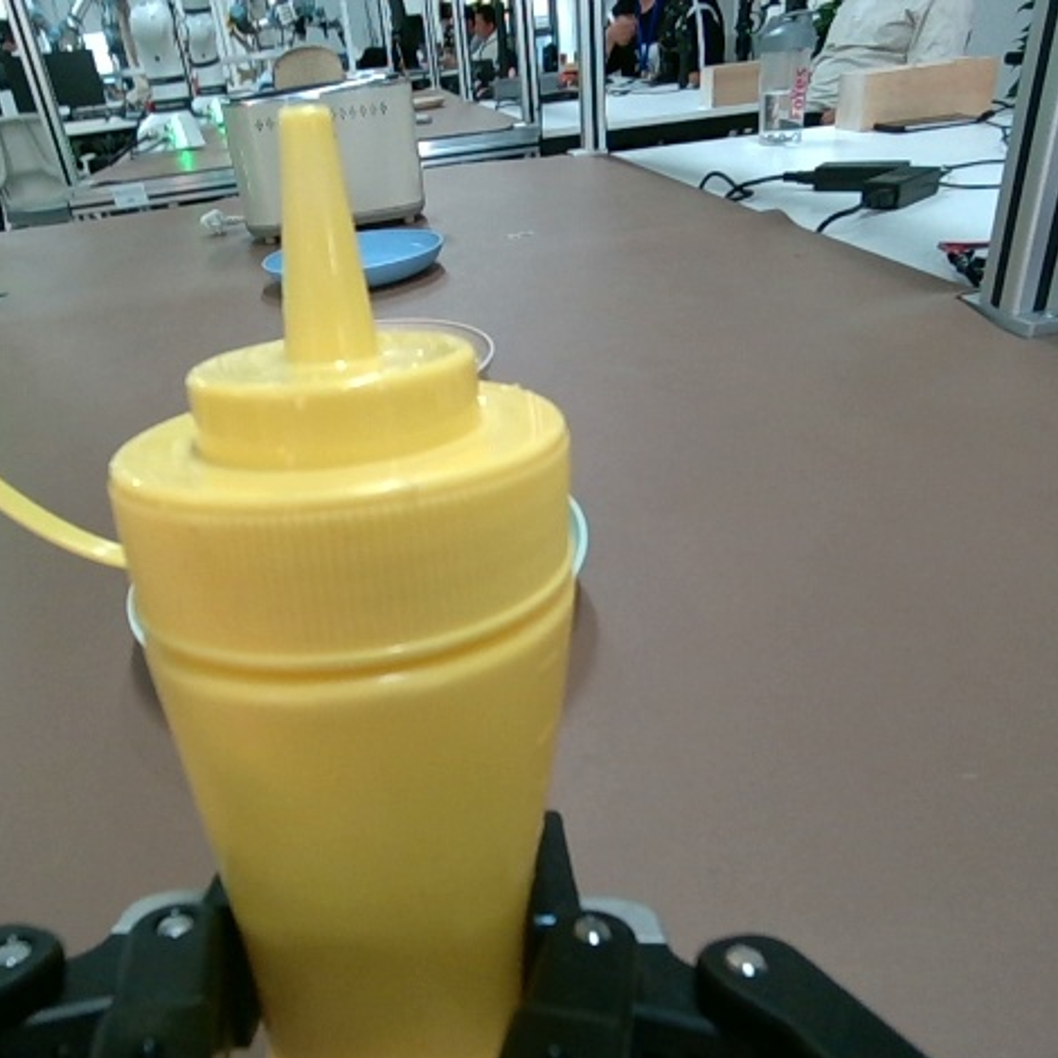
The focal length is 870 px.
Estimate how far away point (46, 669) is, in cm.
37.3
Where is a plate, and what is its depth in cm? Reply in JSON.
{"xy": [401, 259], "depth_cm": 87.4}
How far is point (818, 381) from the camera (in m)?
0.558
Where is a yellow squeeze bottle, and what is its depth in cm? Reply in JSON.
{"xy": [345, 527], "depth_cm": 9.1}
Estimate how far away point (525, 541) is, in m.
0.100
